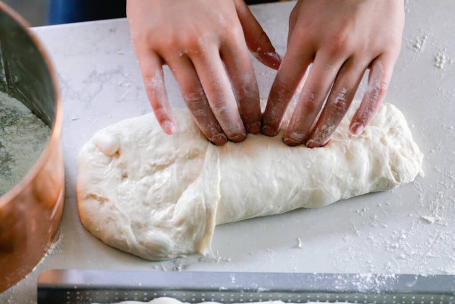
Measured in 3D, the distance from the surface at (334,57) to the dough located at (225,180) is 13.7 cm.
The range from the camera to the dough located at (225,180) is 61.8 cm.
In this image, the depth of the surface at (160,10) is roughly 60.3 cm.
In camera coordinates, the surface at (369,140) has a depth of 64.5 cm.
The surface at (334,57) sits 59.8 cm from the camera.
